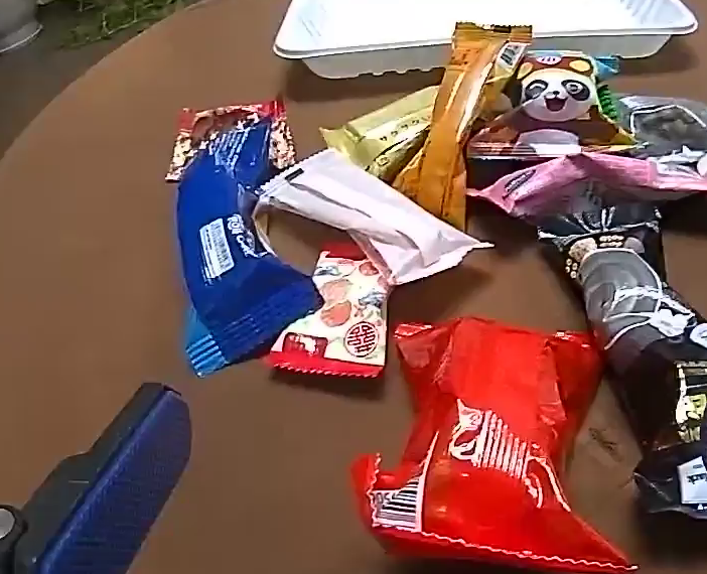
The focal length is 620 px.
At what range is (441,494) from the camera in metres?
0.130

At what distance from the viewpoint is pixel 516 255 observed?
0.242 m

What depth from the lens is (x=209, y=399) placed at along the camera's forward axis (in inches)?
8.74

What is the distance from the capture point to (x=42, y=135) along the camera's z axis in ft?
1.354

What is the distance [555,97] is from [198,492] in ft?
0.698

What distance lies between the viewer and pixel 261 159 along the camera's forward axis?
0.277 metres

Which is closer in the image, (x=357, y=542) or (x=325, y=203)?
(x=357, y=542)

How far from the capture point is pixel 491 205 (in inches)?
10.37

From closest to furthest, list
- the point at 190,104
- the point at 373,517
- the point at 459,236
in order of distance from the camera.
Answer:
the point at 373,517 → the point at 459,236 → the point at 190,104

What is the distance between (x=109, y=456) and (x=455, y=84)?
0.228 metres

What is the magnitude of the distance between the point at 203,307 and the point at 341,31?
1.008 feet

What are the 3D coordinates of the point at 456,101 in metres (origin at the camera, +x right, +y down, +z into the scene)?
(0.045, -0.082, 0.262)

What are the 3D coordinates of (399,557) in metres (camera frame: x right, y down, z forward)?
(0.011, 0.080, 0.170)

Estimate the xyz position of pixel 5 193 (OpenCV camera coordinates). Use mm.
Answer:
(-236, -54, 365)

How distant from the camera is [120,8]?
2.004 meters

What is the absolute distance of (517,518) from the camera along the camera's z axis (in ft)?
0.404

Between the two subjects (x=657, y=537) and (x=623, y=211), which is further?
(x=623, y=211)

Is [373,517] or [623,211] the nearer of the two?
[373,517]

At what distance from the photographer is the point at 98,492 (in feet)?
0.277

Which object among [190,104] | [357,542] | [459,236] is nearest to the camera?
[357,542]

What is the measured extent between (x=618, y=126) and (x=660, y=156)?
0.029 m

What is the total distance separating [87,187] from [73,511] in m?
0.305

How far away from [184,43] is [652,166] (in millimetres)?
395
